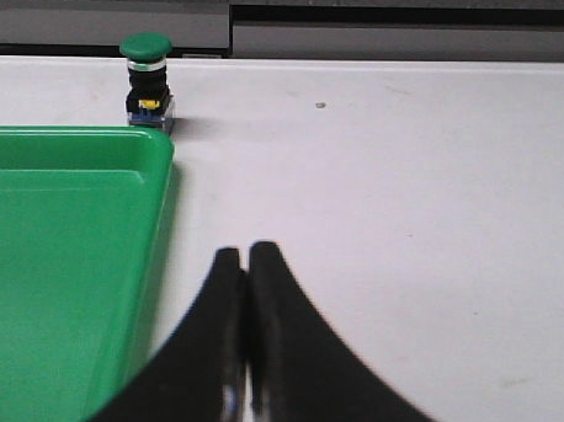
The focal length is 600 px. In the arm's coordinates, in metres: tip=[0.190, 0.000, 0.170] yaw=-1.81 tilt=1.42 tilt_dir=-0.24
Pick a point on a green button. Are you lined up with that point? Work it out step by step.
Green button: at (145, 47)
Spot straight below the gripper: below the image
Error right in the image ~ -0.076 m
Error up in the image ~ 0.326 m
Image right, in the arm's axes = (cos(yaw), sin(yaw)) = (cos(-1.81), sin(-1.81)) = (-0.237, -0.972)
Image up, in the arm's axes = (-sin(yaw), cos(yaw)) = (0.972, -0.237)
Move = error right * image right + error up * image up = -0.076 * (-0.237, -0.972) + 0.326 * (0.972, -0.237) = (0.335, -0.003) m
Target = tip + move = (0.190, 0.000) + (0.335, -0.003) = (0.525, -0.003) m
Length of the move = sqrt(0.335**2 + (-0.003)**2) = 0.335 m
Lined up (within 0.02 m)? 0.335 >= 0.02, so no
